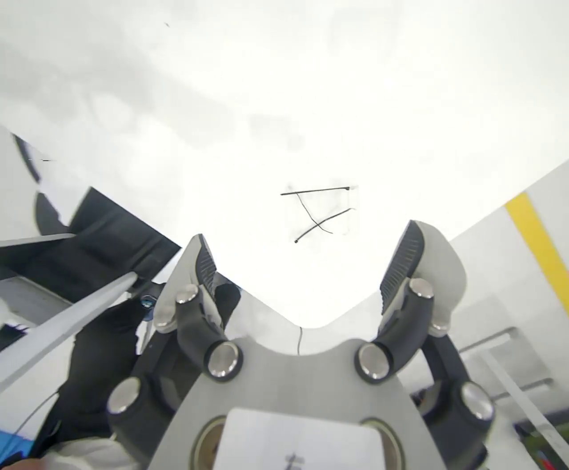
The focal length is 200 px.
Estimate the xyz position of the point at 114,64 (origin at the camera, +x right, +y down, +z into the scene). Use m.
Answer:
(-0.211, -0.174, 0.223)

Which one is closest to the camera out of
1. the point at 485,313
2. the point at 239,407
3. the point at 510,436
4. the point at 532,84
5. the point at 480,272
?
the point at 239,407

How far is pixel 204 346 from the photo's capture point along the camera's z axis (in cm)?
6.6

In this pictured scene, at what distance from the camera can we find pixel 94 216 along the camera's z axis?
2.101 feet

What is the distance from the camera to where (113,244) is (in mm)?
629

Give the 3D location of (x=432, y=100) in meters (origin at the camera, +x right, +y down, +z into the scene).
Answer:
(0.150, -0.137, 0.228)

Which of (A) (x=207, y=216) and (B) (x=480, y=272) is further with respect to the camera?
(B) (x=480, y=272)

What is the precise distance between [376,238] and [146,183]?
344mm

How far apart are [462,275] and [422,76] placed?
0.241 metres

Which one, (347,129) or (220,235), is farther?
(220,235)

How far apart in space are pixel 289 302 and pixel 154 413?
0.317m

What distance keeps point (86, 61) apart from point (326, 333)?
1.542 metres

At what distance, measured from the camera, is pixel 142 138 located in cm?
25.4

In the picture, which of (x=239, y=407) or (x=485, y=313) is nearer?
(x=239, y=407)

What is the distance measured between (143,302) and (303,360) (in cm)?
94.8

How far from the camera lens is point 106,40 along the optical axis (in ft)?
0.702

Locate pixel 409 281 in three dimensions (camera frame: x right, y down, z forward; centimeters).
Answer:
(4.0, 2.3, 7.3)

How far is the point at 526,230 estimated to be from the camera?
100.7cm

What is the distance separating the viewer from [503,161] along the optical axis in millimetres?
252

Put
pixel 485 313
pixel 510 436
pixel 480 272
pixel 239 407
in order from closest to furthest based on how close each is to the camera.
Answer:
pixel 239 407
pixel 480 272
pixel 485 313
pixel 510 436

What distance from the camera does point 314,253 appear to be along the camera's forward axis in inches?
12.51

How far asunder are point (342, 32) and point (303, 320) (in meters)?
0.425

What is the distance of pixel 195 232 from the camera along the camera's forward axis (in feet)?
1.012
